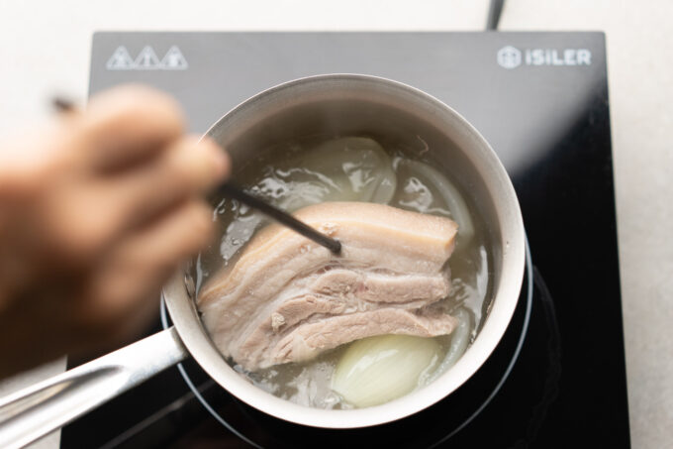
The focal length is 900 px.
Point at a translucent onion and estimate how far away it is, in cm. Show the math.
Pixel: (384, 368)
Endpoints: (332, 387), (440, 348)
Apparent span = √((440 - 332)² + (387 - 348)²) = 115 px
True span ≈ 6.4 cm
Distance = focal length × true span / apparent span = 900 × 6.4 / 115 = 50.1 cm
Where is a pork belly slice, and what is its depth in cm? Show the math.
Pixel: (330, 283)
Endpoints: (203, 321), (452, 250)
Apparent span = √((452 - 203)² + (321 - 250)²) = 259 px
True span ≈ 14.3 cm
Distance = focal length × true span / apparent span = 900 × 14.3 / 259 = 49.7 cm
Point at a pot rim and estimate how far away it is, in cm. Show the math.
Pixel: (445, 380)
Endpoints: (238, 397), (508, 177)
Apparent span = √((508 - 238)² + (397 - 177)²) = 348 px
True span ≈ 16.9 cm
Distance = focal length × true span / apparent span = 900 × 16.9 / 348 = 43.7 cm
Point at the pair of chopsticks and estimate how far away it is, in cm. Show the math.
Pixel: (250, 200)
Endpoints: (54, 99), (339, 248)
Apparent span = √((339 - 54)² + (248 - 99)²) = 322 px
True span ≈ 14.6 cm
Distance = focal length × true span / apparent span = 900 × 14.6 / 322 = 40.8 cm
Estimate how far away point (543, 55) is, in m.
0.56
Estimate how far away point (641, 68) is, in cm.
61.2
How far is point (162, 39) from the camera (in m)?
0.56
